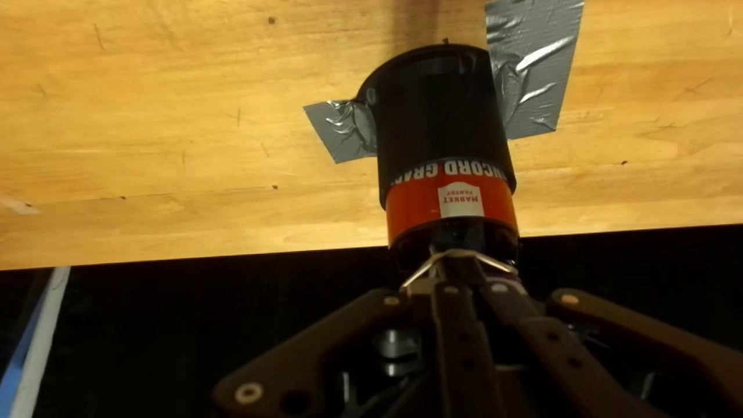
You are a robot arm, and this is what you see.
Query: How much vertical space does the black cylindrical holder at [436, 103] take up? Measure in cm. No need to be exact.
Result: 6
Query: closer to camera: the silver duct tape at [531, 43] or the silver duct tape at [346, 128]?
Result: silver duct tape at [531, 43]
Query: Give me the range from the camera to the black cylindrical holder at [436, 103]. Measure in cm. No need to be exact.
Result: 24
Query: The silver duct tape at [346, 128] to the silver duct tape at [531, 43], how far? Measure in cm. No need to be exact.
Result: 13
